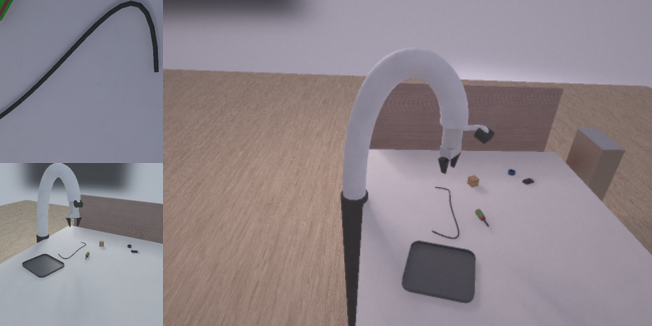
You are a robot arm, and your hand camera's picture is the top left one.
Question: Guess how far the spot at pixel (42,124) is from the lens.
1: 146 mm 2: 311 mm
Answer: 2

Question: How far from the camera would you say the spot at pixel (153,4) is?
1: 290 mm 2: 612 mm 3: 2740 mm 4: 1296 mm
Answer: 1

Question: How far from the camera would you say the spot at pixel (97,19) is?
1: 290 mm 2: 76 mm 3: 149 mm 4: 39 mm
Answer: 1

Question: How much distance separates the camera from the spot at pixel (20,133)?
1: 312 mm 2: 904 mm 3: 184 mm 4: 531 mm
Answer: 1

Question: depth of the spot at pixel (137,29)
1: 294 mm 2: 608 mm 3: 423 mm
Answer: 1

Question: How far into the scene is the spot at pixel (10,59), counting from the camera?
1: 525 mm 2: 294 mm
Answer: 2

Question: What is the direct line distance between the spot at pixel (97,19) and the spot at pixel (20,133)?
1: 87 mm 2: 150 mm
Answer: 2

